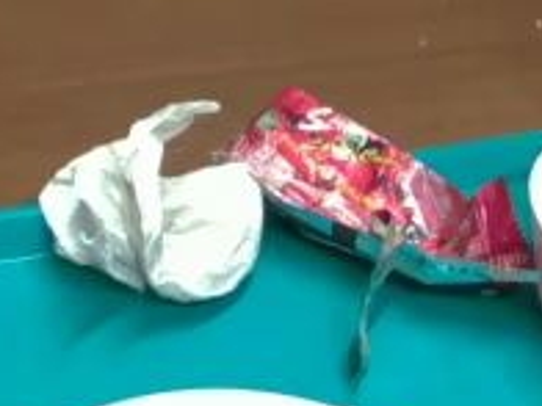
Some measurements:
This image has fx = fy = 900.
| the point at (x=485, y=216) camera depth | 13.4 inches. |
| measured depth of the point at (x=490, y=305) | 13.9 inches. |
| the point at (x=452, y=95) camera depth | 18.9 inches. |
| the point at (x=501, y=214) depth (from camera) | 13.3 inches. |
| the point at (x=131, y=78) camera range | 18.9 inches. |
